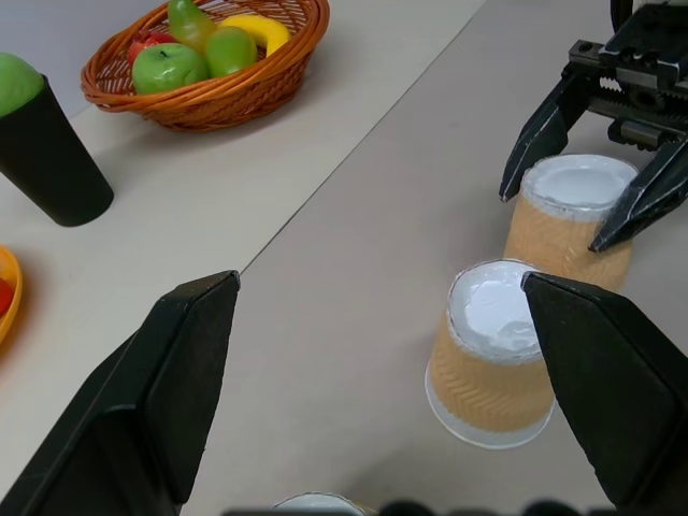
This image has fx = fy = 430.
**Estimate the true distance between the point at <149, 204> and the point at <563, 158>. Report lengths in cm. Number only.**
34.8

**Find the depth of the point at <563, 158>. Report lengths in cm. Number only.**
20.5

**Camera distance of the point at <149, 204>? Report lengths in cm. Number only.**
39.9

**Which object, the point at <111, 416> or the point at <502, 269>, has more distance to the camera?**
point at <502, 269>

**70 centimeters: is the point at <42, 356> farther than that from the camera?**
No.

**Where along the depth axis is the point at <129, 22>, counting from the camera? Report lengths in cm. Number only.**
54.7

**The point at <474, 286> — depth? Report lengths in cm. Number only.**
18.6

